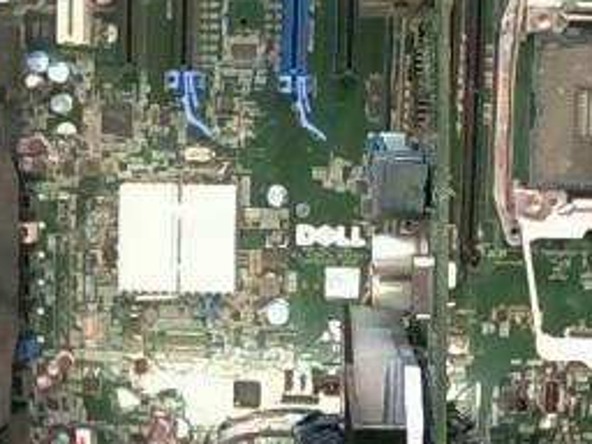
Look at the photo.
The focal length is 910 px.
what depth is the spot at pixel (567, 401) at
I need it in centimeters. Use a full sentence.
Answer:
In this image, the depth of the spot at pixel (567, 401) is roughly 35.6 cm.
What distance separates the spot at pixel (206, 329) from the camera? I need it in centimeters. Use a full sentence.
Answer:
The z-distance from the camera to the spot at pixel (206, 329) is 35.8 cm.
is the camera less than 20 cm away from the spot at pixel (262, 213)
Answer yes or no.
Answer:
No.
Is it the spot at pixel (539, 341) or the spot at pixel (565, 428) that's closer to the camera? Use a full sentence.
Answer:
In this photo, of the spot at pixel (539, 341) and the spot at pixel (565, 428), the one closer to the camera is the spot at pixel (539, 341).
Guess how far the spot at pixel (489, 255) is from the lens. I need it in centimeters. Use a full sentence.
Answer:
The camera sees the spot at pixel (489, 255) at a depth of 34.9 cm.
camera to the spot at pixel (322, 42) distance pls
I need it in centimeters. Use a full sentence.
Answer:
In this image, the depth of the spot at pixel (322, 42) is roughly 34.1 cm.
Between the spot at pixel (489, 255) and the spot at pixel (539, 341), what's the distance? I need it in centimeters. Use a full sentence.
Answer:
The estimated distance from the spot at pixel (539, 341) to the spot at pixel (489, 255) is 5.1 cm.
